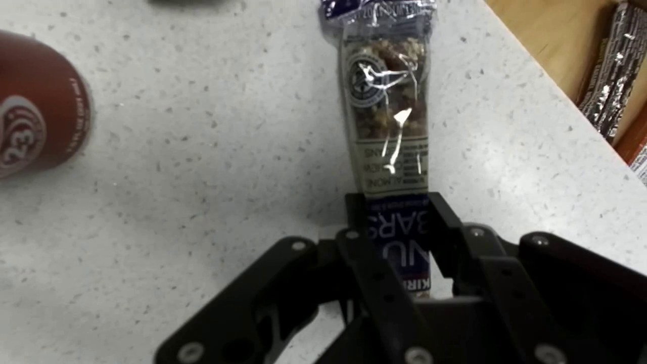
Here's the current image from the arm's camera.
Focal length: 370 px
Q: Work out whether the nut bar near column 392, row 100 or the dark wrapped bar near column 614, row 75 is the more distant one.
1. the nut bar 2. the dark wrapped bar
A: 2
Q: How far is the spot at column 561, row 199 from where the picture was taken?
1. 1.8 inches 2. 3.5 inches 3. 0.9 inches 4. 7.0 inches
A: 4
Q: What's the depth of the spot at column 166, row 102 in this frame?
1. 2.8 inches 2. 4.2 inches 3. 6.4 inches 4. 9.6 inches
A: 3
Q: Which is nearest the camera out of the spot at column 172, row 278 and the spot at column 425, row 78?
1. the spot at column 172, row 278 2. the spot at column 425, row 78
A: 2
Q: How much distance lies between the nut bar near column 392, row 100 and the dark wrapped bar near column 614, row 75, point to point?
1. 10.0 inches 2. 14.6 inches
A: 1
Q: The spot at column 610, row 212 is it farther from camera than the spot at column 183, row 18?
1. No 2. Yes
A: 2
